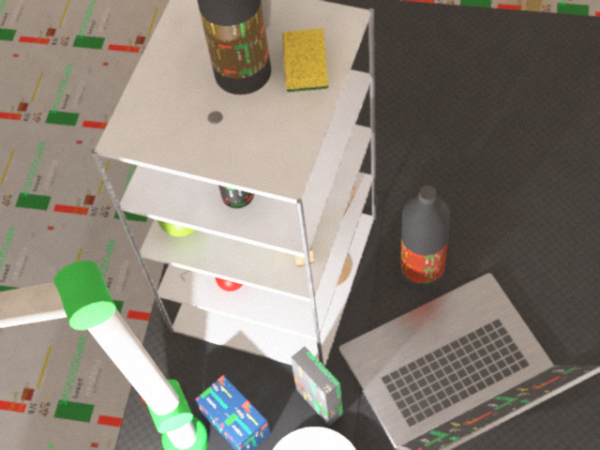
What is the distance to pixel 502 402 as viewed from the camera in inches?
72.31

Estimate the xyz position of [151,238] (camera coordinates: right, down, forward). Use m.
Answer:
(-0.261, 0.024, 1.799)

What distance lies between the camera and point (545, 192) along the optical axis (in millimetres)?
2171

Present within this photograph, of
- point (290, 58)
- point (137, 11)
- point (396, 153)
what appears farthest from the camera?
point (137, 11)

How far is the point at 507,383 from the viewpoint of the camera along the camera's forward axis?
194.9 cm

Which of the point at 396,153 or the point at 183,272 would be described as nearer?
the point at 183,272

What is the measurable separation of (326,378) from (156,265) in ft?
3.913

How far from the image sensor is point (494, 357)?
1976 mm

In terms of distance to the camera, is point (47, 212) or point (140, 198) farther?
point (47, 212)

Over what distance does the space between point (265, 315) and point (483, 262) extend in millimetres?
495

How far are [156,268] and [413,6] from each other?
1041 mm

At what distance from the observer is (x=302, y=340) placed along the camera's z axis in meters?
2.028

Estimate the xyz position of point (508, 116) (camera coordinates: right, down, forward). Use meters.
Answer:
(0.463, -0.240, 2.275)

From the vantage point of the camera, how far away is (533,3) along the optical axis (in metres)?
2.991

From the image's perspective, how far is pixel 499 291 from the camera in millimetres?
2047

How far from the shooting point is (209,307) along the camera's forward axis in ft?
6.239

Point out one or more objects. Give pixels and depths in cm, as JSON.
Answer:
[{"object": "sponge", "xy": [305, 60], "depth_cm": 153.2}, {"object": "box", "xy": [317, 385], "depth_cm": 181.2}]

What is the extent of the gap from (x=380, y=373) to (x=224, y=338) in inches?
12.49
